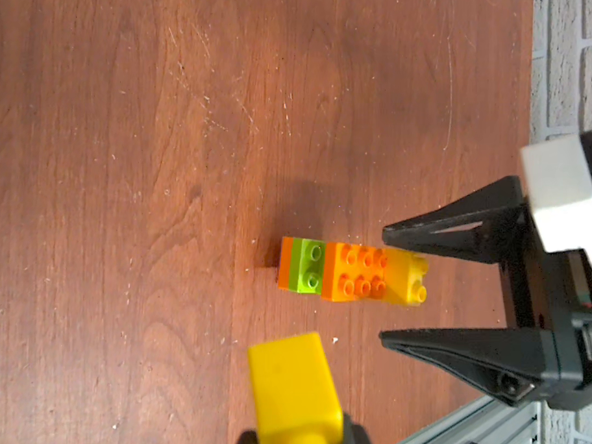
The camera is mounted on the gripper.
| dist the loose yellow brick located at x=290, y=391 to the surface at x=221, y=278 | 20.5 cm |
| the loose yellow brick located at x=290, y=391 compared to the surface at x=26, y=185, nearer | The loose yellow brick located at x=290, y=391 |
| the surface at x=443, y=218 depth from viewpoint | 25.9 cm |
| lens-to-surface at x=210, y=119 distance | 26.9 cm |
